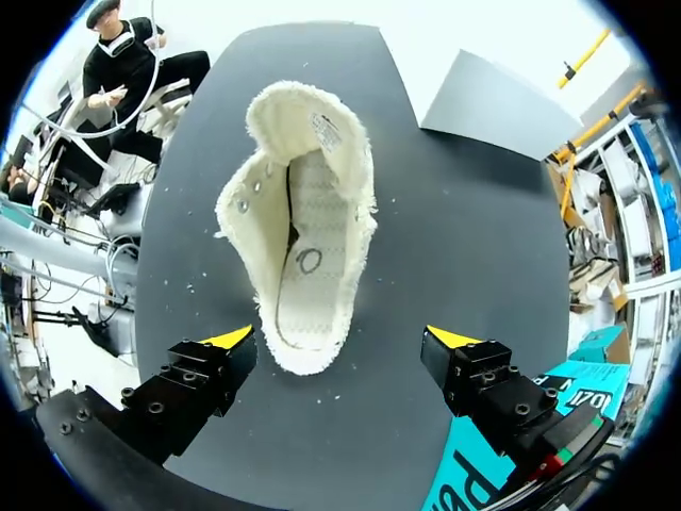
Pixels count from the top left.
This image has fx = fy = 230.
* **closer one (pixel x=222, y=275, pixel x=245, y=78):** pixel x=222, y=275
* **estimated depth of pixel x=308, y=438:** 179 millimeters
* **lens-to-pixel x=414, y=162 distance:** 254 millimeters
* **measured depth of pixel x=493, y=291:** 228 millimeters
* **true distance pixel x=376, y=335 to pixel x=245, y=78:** 437 millimeters
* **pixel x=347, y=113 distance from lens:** 100 millimeters
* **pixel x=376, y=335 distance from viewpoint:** 211 millimeters
